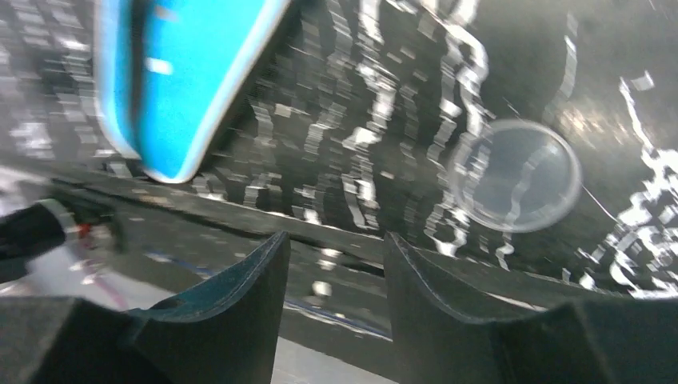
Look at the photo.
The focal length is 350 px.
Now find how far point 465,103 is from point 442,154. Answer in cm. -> Around 3.3 cm
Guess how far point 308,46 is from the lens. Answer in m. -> Around 0.216 m
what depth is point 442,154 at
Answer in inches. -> Around 8.3 in
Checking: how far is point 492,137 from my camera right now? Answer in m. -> Around 0.195 m
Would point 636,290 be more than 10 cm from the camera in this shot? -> Yes
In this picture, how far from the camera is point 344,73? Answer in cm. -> Around 21.5 cm
